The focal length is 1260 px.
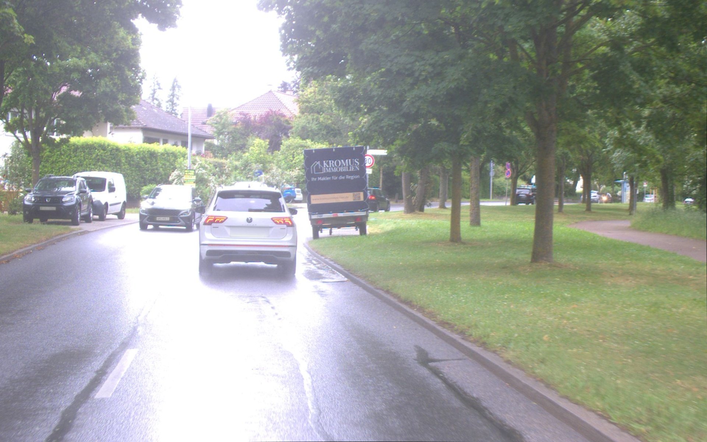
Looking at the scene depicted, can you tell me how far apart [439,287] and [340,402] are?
356 inches

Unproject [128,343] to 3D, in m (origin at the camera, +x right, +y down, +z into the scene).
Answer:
(-2.25, 1.28, 12.75)

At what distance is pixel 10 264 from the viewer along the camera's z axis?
78.7 ft

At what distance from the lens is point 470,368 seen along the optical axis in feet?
36.8

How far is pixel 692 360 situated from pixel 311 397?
3.31m

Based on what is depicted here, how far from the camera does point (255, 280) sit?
72.9 feet

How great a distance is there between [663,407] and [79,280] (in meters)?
14.5

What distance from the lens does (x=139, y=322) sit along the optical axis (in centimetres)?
1506

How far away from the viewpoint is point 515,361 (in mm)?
10875

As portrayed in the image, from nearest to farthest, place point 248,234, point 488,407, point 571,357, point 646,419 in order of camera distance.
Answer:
1. point 646,419
2. point 488,407
3. point 571,357
4. point 248,234

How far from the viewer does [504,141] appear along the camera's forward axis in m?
30.3

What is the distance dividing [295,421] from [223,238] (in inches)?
549

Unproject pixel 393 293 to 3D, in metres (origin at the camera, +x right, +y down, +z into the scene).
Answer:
(0.63, 1.13, 18.61)

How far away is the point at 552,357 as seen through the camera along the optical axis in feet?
35.5

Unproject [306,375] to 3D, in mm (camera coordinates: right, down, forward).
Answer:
(-383, 1353, 10796)

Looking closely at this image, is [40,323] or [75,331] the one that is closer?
[75,331]

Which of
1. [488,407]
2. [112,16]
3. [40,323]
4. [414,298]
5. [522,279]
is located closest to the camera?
[488,407]

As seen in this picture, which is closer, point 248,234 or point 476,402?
point 476,402

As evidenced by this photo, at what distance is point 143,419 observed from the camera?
863cm

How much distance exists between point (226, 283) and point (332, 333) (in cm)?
701

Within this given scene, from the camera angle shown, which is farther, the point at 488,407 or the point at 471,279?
the point at 471,279

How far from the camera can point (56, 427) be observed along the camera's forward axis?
27.4ft

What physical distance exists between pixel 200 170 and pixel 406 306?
1812 inches
